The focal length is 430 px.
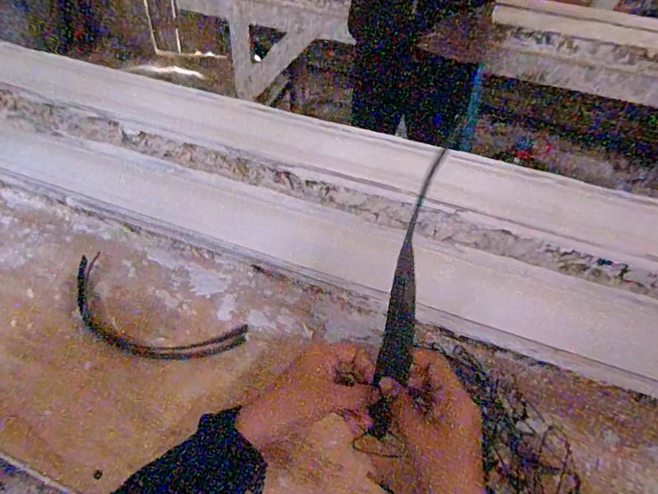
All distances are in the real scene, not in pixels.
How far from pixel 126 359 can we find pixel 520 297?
0.510 metres

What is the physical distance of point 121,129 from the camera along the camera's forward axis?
0.716 m

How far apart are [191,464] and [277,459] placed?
79 mm

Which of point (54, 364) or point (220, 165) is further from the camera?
point (220, 165)

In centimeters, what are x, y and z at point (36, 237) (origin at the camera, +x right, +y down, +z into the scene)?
(-40.5, -1.3, 57.0)

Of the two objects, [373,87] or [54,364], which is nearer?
[54,364]

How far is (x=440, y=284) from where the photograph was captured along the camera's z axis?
0.645m

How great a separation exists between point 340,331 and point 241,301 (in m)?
0.127

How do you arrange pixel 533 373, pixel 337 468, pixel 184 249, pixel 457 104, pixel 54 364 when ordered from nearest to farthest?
pixel 337 468 → pixel 54 364 → pixel 533 373 → pixel 184 249 → pixel 457 104

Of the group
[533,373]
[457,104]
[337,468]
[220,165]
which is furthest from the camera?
[457,104]

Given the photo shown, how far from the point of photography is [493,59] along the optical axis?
1218mm

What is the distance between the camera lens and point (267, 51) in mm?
1499

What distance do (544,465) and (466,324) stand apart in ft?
0.540

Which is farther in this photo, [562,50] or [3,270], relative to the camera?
[562,50]

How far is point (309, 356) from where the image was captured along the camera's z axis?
48.7 cm

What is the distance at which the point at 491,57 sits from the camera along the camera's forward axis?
1207 millimetres

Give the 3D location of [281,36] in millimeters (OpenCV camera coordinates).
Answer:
(-164, -715, 1457)

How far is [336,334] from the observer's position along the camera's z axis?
51.1 centimetres

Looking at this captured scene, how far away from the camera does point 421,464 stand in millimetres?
414

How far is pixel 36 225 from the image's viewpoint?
0.585m

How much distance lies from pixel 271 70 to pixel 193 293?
1225mm

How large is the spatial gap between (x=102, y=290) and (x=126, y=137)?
0.316m

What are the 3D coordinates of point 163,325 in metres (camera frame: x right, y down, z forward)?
(-0.197, 0.093, 0.501)
